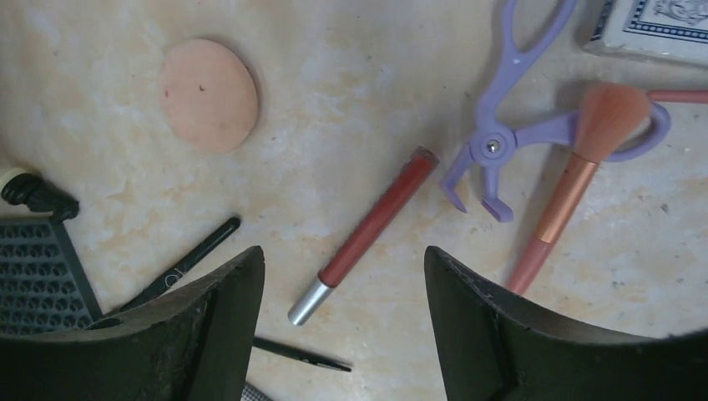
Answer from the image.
The forward offset of the purple lash curler from the gripper's fingertips along the tool axis is 1.3 in.
In this image, the slim red tube at [423, 162] sits on the gripper's right.
The gripper's remaining advance to be level with the slim red tube at [423, 162] is 1.7 in.
